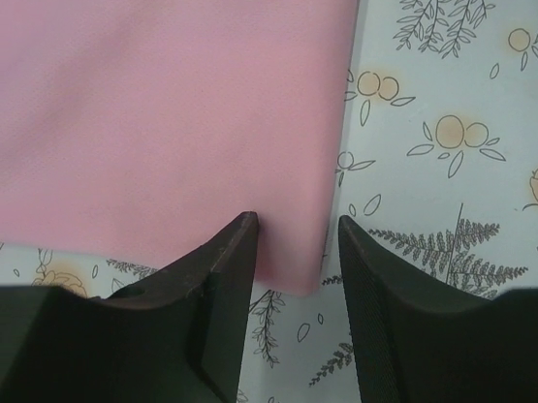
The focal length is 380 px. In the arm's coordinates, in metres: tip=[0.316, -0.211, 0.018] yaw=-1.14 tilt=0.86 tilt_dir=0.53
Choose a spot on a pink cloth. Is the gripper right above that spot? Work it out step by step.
Pink cloth: at (172, 71)
Spot straight below the gripper: (296, 220)
Gap right in the picture ≈ -0.052 m
Gap up in the picture ≈ 0.061 m
Picture right, in the arm's axes = (cos(yaw), sin(yaw)) = (cos(-1.14), sin(-1.14)) = (0.418, -0.909)
Picture up, in the arm's axes = (-sin(yaw), cos(yaw)) = (0.909, 0.418)
Move = gap right × picture right + gap up × picture up = -0.052 × (0.418, -0.909) + 0.061 × (0.909, 0.418) = (0.034, 0.073) m
Target = tip + move = (0.316, -0.211) + (0.034, 0.073) = (0.350, -0.138) m
Length of the move = √(0.034² + 0.073²) = 0.081 m
Lined up (within 0.02 m)? 0.081 ≥ 0.02, so no
